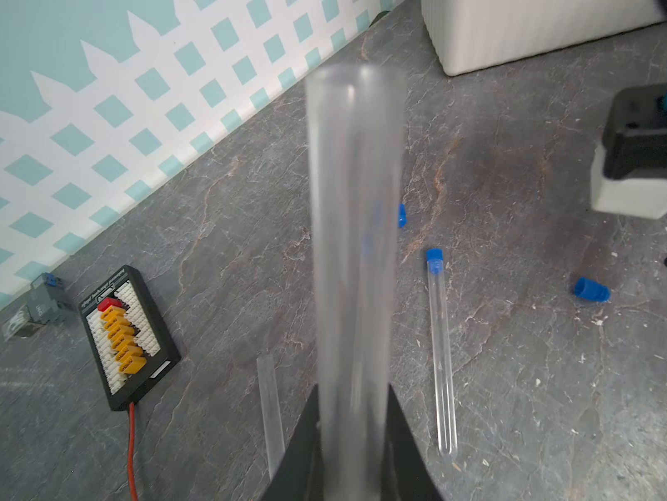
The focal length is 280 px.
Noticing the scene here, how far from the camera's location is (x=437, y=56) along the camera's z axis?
40.7 centimetres

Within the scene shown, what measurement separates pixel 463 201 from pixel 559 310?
13.0 centimetres

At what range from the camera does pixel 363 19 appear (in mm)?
517

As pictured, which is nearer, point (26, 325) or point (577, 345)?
point (577, 345)

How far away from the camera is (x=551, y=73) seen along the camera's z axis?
33.9 cm

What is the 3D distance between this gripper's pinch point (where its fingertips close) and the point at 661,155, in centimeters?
15.5

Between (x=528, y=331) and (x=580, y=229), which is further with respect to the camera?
(x=580, y=229)

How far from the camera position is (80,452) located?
0.30 metres

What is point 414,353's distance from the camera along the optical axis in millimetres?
249

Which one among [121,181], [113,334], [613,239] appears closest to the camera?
[613,239]

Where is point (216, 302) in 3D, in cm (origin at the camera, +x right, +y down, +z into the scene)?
(-13.1, 5.5, 32.7)

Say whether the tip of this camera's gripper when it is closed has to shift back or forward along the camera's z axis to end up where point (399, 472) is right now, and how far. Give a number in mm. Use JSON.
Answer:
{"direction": "back", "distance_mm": 34}

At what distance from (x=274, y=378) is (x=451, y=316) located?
175 millimetres

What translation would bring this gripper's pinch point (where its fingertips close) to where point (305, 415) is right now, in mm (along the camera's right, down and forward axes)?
(-14, -5, -16)

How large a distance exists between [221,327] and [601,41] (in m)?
0.58

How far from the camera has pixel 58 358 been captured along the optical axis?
35.0cm

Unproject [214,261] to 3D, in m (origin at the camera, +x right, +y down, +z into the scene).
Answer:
(-0.143, 0.013, 0.352)

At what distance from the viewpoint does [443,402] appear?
22.8 cm

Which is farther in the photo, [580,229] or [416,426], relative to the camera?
[580,229]

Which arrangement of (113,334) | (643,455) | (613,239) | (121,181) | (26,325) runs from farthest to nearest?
(121,181) → (26,325) → (113,334) → (613,239) → (643,455)

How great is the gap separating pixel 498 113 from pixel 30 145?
577mm

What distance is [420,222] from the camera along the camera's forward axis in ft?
0.99

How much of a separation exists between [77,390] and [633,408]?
514 millimetres

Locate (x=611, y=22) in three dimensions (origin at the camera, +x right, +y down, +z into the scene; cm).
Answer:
(34.4, -26.4, 31.6)

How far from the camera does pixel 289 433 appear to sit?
0.25 metres

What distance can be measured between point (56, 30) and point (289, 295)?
0.37 metres

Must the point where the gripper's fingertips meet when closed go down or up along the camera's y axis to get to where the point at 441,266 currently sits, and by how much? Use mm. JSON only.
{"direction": "up", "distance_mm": 34}
